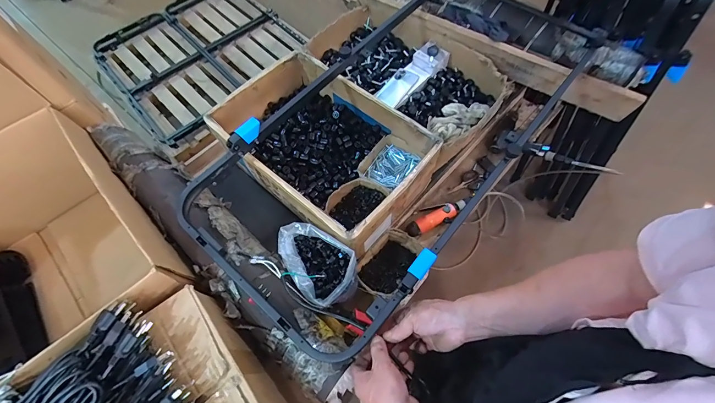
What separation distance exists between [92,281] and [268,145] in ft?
1.865

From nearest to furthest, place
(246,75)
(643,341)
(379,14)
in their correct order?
(643,341)
(379,14)
(246,75)

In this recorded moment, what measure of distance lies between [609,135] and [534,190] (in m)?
0.561

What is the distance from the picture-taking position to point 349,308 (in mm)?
809

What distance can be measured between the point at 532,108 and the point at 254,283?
39.76 inches

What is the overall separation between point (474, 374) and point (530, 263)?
50.30 inches

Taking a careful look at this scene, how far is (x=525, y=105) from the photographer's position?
109.5 cm

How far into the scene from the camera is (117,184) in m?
0.731

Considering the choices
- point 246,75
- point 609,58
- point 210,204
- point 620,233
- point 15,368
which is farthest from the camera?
point 246,75

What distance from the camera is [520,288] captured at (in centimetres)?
48.1

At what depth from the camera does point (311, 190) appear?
879mm

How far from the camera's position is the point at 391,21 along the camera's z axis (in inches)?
43.38

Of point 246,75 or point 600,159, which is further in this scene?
point 246,75

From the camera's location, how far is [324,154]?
945 mm

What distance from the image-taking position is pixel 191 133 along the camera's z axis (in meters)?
1.804

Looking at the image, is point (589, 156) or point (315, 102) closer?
point (315, 102)

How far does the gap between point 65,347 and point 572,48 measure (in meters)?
1.279

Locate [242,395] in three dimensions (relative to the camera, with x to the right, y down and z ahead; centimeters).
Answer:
(-17.7, 29.8, 50.7)

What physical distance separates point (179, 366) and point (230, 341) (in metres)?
0.084

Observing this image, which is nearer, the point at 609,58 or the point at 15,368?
the point at 15,368

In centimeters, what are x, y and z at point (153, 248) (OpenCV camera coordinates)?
(-38.0, 8.7, 61.1)

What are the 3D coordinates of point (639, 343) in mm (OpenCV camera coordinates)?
(233, 117, 271)

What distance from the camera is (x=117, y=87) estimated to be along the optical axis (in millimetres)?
1960
